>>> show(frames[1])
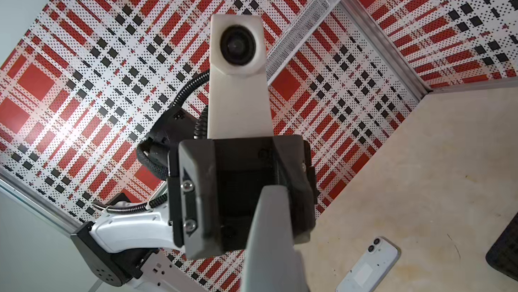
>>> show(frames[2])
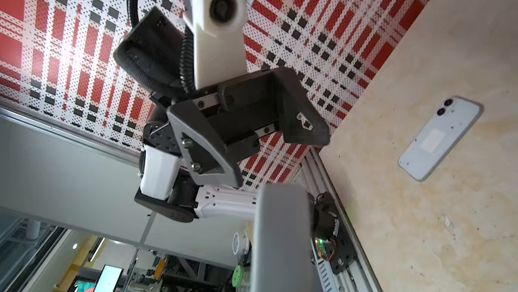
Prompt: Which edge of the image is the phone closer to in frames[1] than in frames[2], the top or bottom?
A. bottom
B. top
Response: A

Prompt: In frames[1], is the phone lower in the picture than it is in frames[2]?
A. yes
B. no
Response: A

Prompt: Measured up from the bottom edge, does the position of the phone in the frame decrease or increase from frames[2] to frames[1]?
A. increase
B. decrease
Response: B

